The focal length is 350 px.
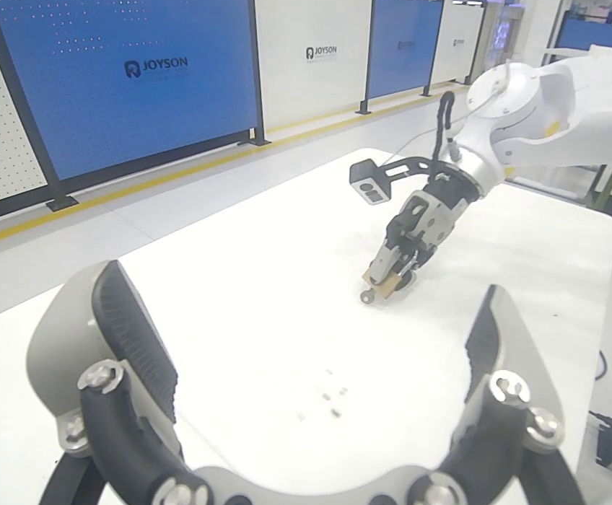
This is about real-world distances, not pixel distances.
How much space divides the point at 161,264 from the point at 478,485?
0.500 m

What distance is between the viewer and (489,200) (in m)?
0.678

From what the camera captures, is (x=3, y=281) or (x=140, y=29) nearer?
(x=3, y=281)

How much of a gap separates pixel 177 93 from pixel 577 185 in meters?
2.769

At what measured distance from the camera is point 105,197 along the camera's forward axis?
2.014 m

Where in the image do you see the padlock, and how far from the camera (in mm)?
[389, 282], 412 mm

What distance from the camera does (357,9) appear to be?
300.8 centimetres

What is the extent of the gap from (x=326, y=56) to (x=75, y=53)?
193.2 centimetres

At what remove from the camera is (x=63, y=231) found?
1.730m

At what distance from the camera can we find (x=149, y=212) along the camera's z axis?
1.902 metres

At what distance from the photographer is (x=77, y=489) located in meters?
0.073

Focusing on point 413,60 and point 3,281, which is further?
point 413,60

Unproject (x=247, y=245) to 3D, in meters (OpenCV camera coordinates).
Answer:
(-0.089, -0.010, 0.539)

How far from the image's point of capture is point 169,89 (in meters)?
2.124

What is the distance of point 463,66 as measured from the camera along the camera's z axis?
15.691 ft

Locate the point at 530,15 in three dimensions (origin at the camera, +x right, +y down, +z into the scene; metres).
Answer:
(2.807, -2.975, 4.121)

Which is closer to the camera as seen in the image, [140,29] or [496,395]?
[496,395]

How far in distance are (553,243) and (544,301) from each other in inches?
6.64
